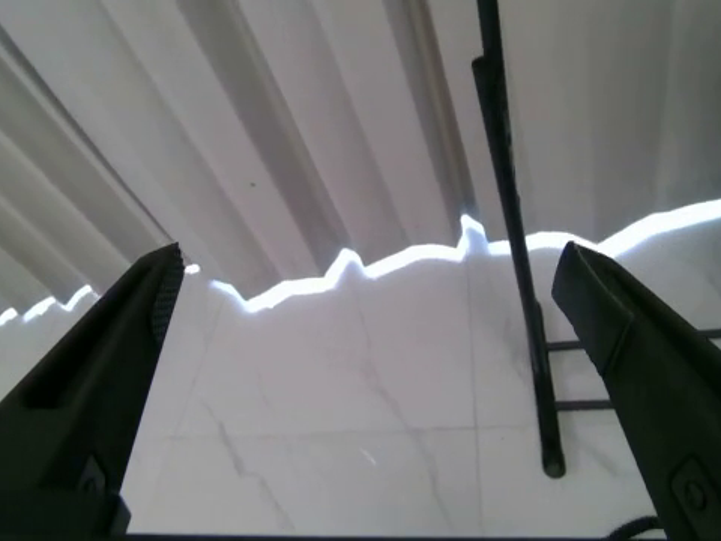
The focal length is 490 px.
Based on this photo, what's the distance between point column 190, row 203 and point column 688, row 430? The 3D distance between point column 190, row 203 and point column 688, row 430 comes to 1.235 m.
Not the pixel distance, the real one: how far is point column 72, row 142 from point column 149, row 487? The actual distance between point column 72, row 142 and point column 149, row 487 is close to 0.890 m.
From this vantage point, how far off is point column 190, row 203? Point column 190, row 203 is at a depth of 1.234 m.
Please tell me the depth of point column 18, row 172 as seen from the camera. The camera's distance to point column 18, row 172 comes out to 1.287 m.
Distance from camera to point column 72, row 142: does it exceed 2 m? Yes or no? no
